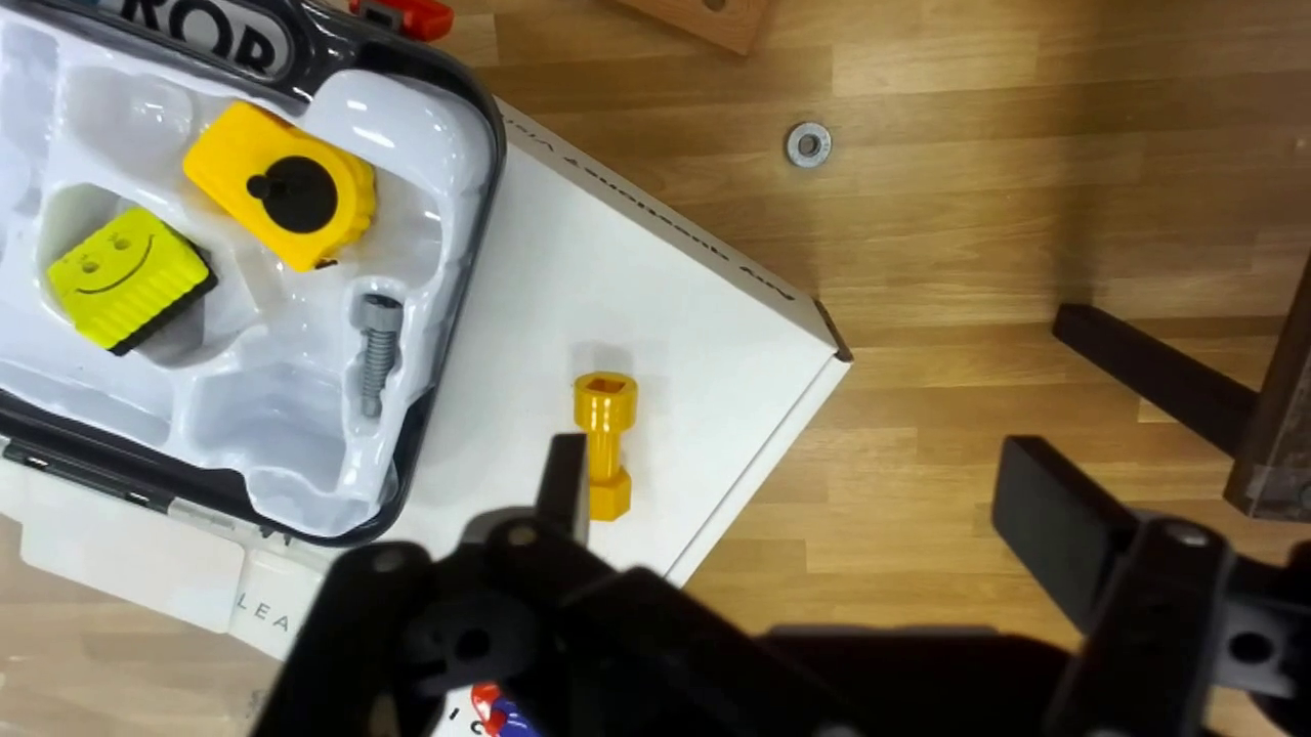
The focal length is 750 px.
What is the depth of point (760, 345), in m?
0.351
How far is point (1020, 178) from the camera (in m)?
0.418
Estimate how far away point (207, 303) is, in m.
0.320
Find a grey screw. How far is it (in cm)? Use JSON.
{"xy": [380, 310], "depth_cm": 29.5}
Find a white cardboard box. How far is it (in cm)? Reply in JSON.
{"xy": [611, 290], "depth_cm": 34.6}
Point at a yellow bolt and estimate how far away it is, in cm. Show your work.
Position in the image: (602, 390)
Edge pixels: (606, 373), (606, 520)
Size in pixels = 520 − 373 = 147 px
Actual size ≈ 7.3 cm
Distance from the camera = focal length × actual size / size in pixels = 750 × 7.3 / 147 = 37.2 cm
